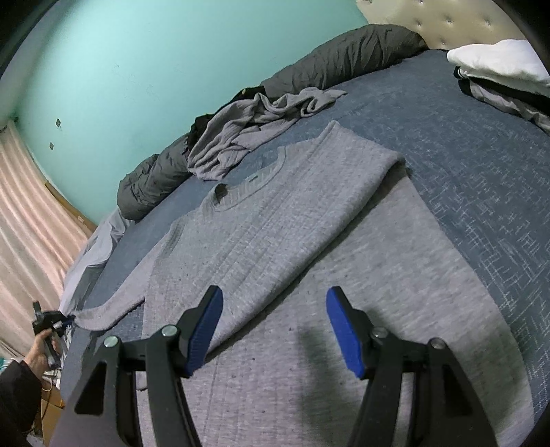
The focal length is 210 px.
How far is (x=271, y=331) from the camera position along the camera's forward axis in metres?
0.179

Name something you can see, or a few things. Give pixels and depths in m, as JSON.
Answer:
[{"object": "sweater", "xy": [275, 224], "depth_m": 0.280}]

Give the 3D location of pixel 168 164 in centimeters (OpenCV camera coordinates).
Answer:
(-50.3, -33.3, 86.9)

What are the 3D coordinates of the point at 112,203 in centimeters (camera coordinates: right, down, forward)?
(-139.5, -26.9, 141.4)

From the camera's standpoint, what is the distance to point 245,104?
0.627 metres

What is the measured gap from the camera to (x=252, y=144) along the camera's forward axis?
643 mm

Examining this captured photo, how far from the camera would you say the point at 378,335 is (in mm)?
70

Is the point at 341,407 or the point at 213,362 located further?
the point at 213,362

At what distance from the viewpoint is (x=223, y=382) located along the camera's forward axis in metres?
0.165

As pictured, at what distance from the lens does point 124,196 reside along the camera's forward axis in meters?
0.954

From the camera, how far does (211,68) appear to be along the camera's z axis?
87.7 cm

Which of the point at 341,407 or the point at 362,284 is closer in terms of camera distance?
the point at 341,407

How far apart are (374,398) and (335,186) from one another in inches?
9.30

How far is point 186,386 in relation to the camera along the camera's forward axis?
0.183 metres

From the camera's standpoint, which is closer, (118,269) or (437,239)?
(437,239)

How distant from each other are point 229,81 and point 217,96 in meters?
0.113

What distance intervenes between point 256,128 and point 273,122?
0.062 m

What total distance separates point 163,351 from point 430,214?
0.213 metres
